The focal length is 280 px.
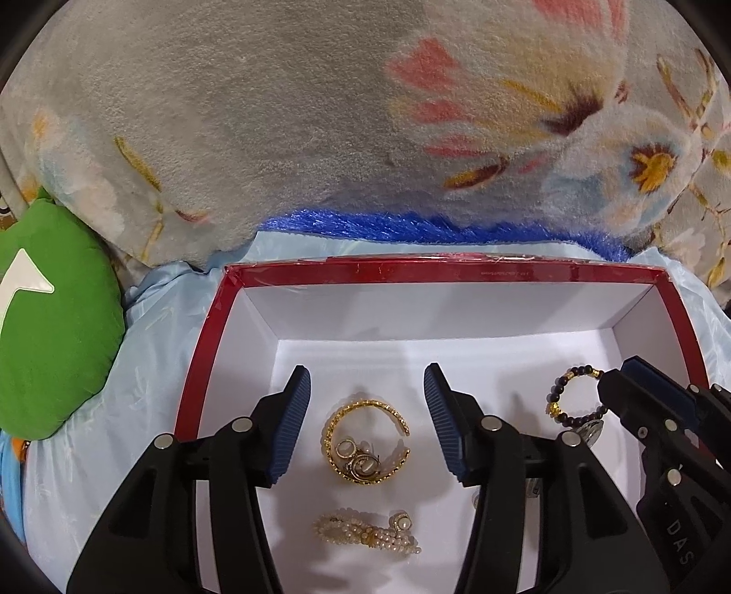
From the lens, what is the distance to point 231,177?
20.2 centimetres

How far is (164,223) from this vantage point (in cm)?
23.5

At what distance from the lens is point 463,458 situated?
0.067m

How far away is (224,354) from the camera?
0.473 feet

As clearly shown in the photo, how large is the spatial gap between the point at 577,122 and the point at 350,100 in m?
0.171

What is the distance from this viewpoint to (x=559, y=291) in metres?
0.154

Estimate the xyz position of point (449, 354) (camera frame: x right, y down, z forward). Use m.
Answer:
(0.064, 0.044, 0.204)

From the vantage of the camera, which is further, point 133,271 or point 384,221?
point 133,271

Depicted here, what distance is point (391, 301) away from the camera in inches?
6.72

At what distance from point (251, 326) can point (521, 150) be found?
0.237m

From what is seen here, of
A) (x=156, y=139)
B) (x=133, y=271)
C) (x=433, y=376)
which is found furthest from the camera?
(x=133, y=271)

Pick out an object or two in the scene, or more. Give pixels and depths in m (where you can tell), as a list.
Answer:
- green cushion [50,320]
- floral plush blanket [320,114]: 0.164 m
- red-rimmed white box [439,270]: 0.148 m
- gold bangle [366,439]
- blue fringe [411,224]: 0.246 m
- black-and-gold bead bracelet [574,393]

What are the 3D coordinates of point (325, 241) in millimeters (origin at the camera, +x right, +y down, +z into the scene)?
(-33, -46, 230)

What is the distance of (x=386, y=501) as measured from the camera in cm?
14.7

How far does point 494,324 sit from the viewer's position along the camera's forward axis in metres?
0.190

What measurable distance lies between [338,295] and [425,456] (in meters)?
0.120

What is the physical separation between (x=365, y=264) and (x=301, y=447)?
0.132 m

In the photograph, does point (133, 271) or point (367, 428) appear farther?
point (133, 271)
